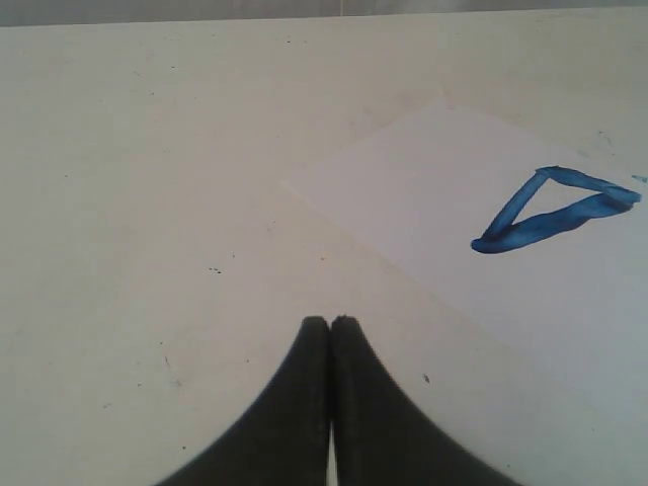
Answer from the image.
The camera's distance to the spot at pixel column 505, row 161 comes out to 42.6 centimetres.
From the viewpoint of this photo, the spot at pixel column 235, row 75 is 54.5 centimetres away.
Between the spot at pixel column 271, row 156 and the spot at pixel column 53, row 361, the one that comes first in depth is the spot at pixel column 53, row 361.
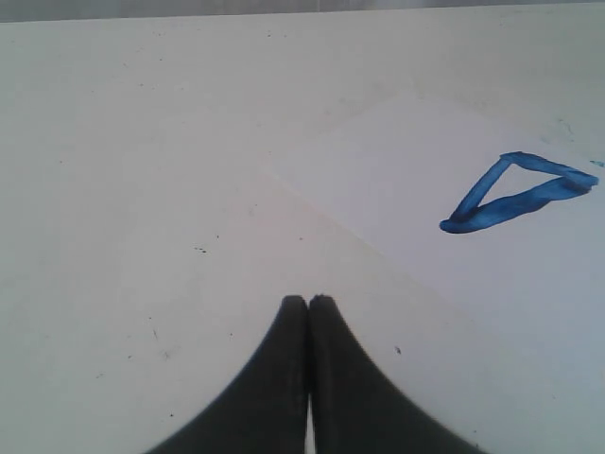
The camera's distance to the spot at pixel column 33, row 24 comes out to 63.5 centimetres.
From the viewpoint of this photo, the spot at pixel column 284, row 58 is 56.6 centimetres away.
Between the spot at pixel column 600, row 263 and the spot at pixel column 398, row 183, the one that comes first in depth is the spot at pixel column 600, row 263.
